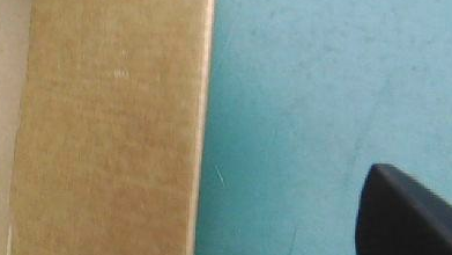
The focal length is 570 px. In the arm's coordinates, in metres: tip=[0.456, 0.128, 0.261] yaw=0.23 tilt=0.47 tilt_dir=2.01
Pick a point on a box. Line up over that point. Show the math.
Box: at (17, 24)
Where the gripper would land: (202, 147)
Error right in the picture ≈ -0.099 m
Error up in the picture ≈ 0.062 m
Picture right, in the arm's axes = (cos(yaw), sin(yaw)) = (cos(0.23), sin(0.23)) = (0.974, 0.228)
Picture up, in the arm's axes = (-sin(yaw), cos(yaw)) = (-0.228, 0.974)
Move = error right × picture right + error up × picture up = -0.099 × (0.974, 0.228) + 0.062 × (-0.228, 0.974) = (-0.111, 0.038) m
Target = tip + move = (0.456, 0.128) + (-0.111, 0.038) = (0.345, 0.166) m
Distance to move = √((-0.111)² + 0.038²) = 0.117 m
Already lined up (within 0.02 m)? 0.117 ≥ 0.02, so no
